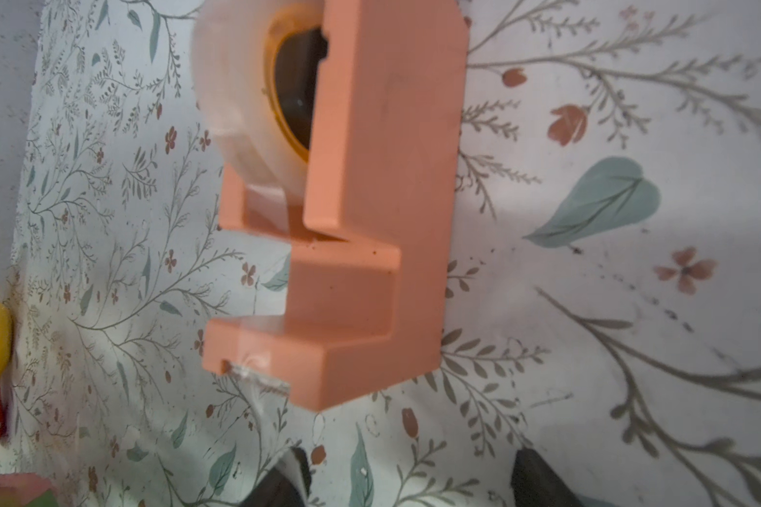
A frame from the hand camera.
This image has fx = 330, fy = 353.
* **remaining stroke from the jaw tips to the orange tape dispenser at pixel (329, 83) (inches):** 0.6
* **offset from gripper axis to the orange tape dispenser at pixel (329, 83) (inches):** left by 0.7 and up by 3.6
